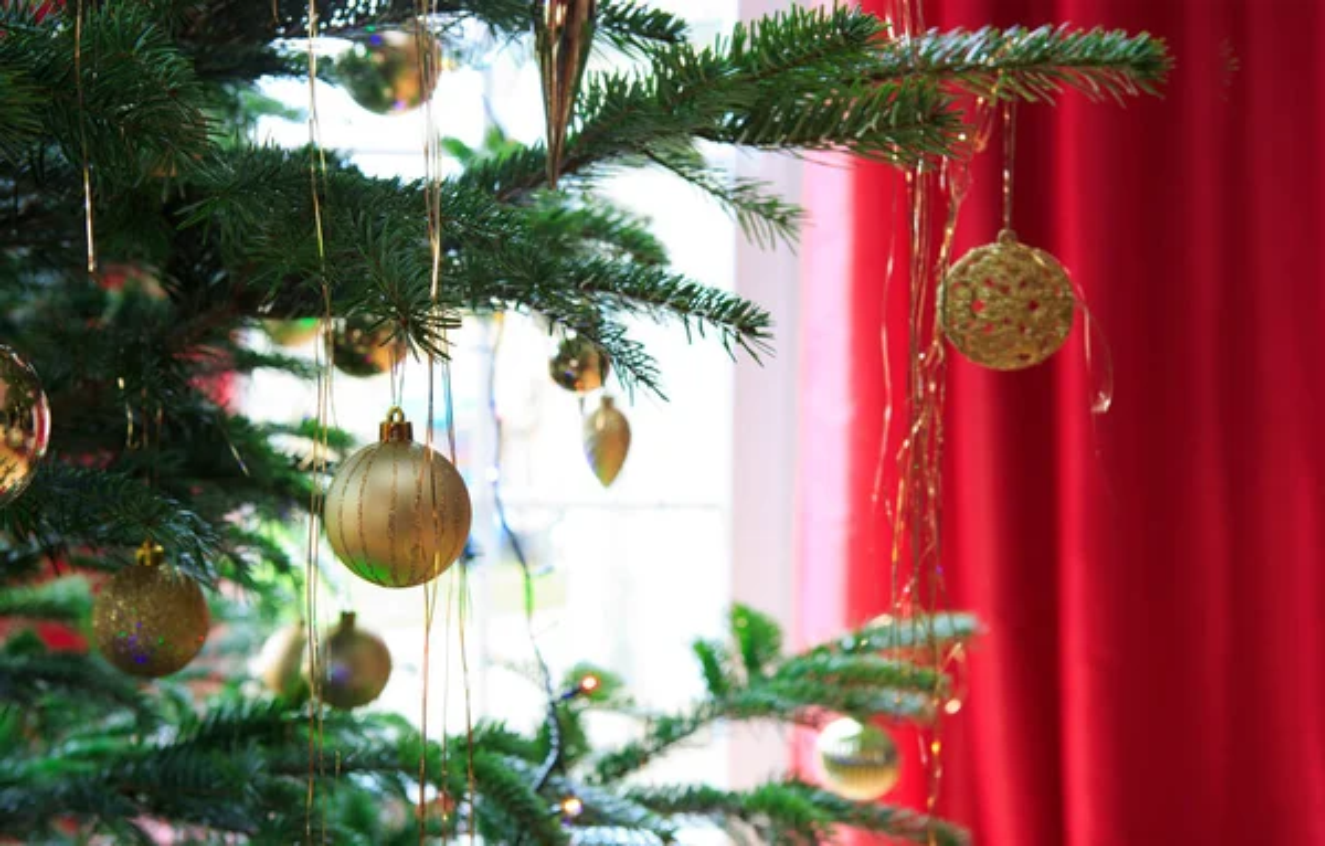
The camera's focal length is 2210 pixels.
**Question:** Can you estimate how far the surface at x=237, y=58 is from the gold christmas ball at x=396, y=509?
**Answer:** I get 34.9 cm.

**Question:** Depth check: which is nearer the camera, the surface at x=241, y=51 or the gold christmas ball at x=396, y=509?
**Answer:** The closer one is the gold christmas ball at x=396, y=509.

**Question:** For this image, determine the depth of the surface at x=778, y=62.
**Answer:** It's roughly 99.1 cm from the lens.

